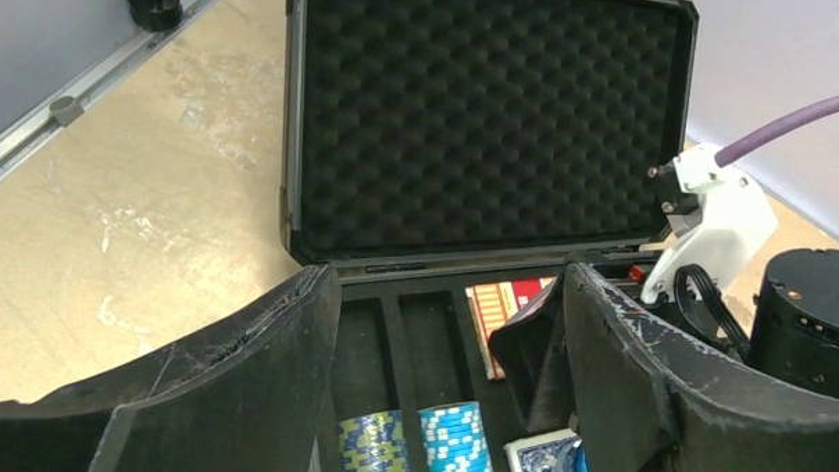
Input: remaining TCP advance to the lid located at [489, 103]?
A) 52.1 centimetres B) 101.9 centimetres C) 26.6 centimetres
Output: C)
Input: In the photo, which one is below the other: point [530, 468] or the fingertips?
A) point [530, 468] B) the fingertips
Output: A)
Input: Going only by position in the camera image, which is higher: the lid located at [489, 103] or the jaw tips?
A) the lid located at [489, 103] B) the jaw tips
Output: A)
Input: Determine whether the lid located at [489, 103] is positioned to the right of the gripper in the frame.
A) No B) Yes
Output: B)
